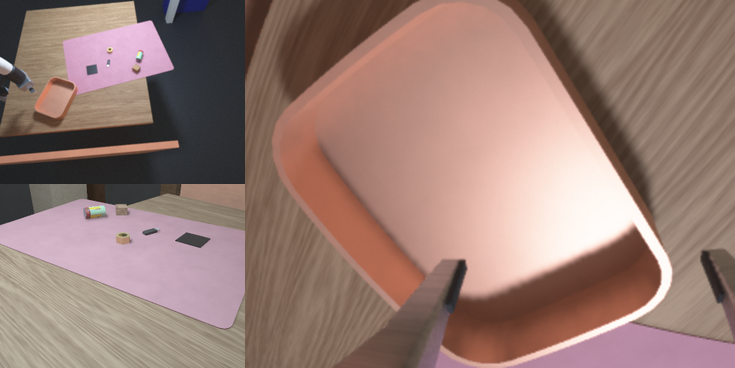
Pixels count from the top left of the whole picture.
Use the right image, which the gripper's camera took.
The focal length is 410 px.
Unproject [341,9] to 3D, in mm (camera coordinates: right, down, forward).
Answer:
(-92, -98, 220)

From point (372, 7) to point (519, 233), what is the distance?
167 millimetres

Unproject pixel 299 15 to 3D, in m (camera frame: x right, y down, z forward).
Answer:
(-0.123, -0.097, 0.225)

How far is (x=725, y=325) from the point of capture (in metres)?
0.300

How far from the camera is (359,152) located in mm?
257

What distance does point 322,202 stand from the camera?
24.5 cm

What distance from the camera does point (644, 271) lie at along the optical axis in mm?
255

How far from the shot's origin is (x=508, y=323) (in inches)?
12.12

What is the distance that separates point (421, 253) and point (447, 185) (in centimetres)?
6.1

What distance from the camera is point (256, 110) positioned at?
0.262 meters

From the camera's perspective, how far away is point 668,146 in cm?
23.1

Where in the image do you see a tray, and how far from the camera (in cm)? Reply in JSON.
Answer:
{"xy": [473, 179], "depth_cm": 25.4}

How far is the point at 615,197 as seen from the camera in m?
0.247
